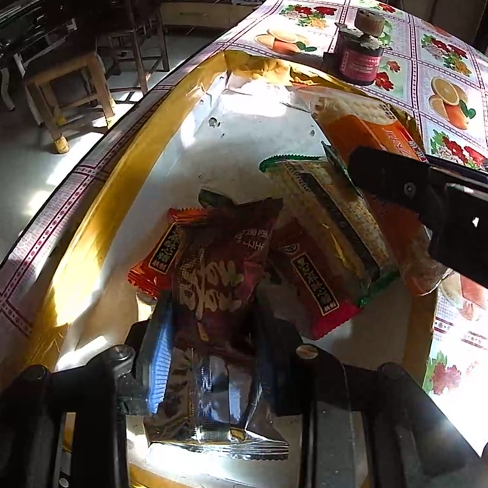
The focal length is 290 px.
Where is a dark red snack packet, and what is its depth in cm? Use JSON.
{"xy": [218, 273], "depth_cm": 10.5}
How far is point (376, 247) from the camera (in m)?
0.148
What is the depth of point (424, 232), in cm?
9.1
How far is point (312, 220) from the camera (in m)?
0.160
